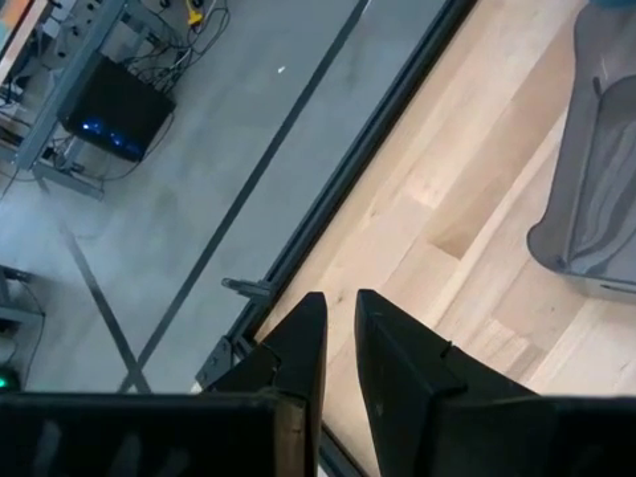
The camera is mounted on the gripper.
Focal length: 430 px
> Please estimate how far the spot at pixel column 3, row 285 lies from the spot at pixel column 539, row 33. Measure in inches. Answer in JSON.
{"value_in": 147.5}
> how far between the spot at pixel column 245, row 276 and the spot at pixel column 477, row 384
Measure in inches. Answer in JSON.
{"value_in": 71.6}
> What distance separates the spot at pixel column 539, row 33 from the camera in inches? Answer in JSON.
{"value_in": 15.9}
